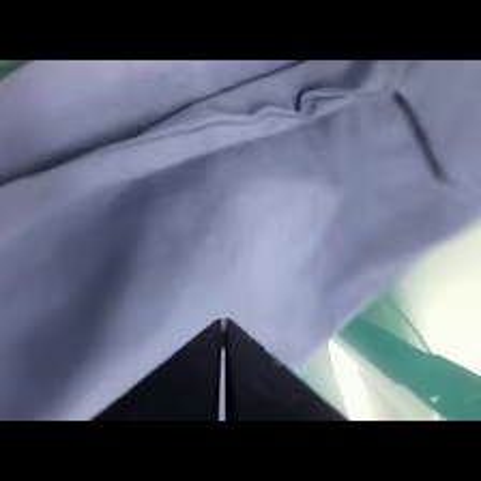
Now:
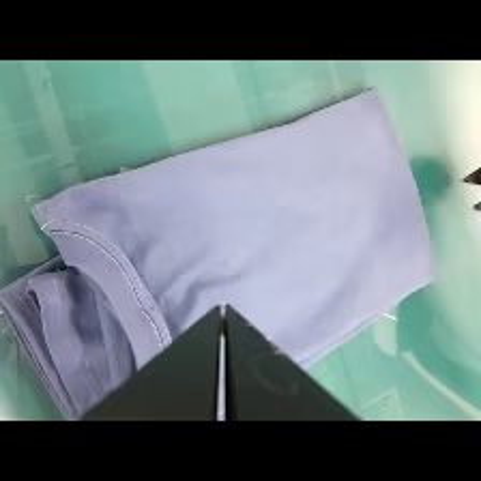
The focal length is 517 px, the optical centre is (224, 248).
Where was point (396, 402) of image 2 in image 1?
out of view
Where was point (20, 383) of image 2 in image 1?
out of view
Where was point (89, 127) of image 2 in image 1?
out of view
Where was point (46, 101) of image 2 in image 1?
out of view
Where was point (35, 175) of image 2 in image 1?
out of view
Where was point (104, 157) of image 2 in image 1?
out of view
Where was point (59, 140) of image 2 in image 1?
out of view
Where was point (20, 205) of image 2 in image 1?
out of view
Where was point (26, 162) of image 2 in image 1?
out of view
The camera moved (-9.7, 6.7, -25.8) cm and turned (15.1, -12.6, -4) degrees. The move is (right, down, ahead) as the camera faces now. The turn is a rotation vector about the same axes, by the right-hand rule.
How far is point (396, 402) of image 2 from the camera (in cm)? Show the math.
Same point in image 1: out of view, so can't triangulate
Estimated depth ~ 50.0 cm
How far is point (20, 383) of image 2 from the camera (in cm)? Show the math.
Same point in image 1: out of view, so can't triangulate
Estimated depth ~ 36.7 cm
